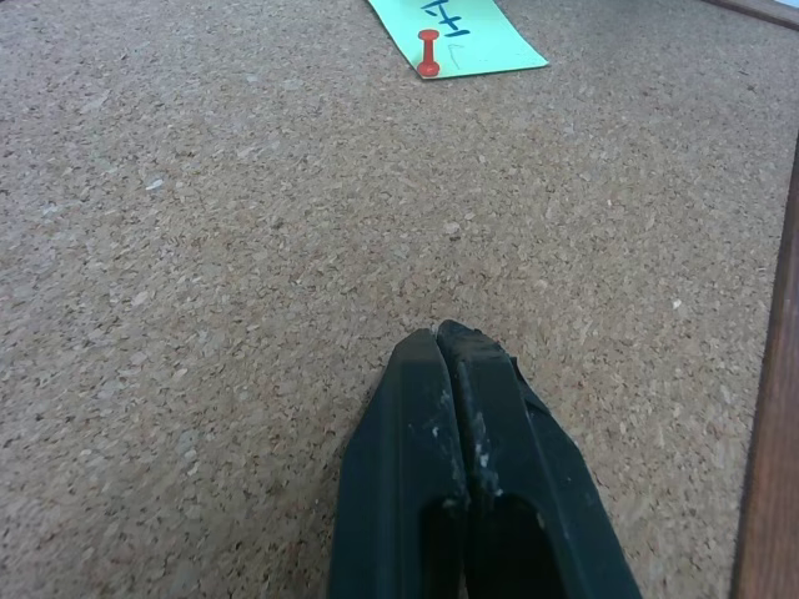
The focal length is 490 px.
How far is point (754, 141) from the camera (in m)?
0.16
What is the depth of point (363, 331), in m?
0.11
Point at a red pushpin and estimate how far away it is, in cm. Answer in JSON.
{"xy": [427, 55], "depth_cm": 16.1}
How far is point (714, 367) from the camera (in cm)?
10.9
